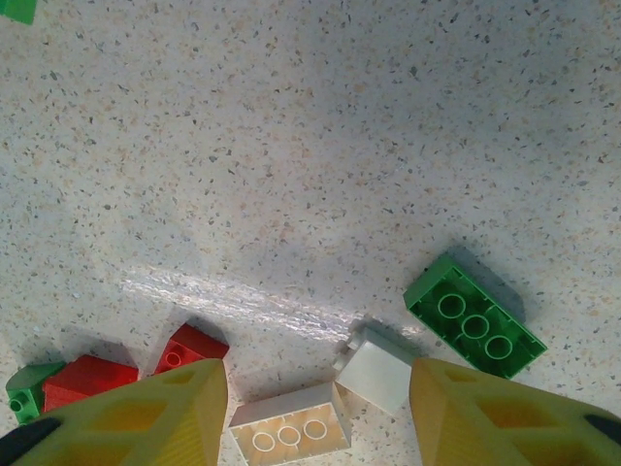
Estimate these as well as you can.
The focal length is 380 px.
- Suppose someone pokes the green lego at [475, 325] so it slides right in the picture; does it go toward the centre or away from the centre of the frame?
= away from the centre
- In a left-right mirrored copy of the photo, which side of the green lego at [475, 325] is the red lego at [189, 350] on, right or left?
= right
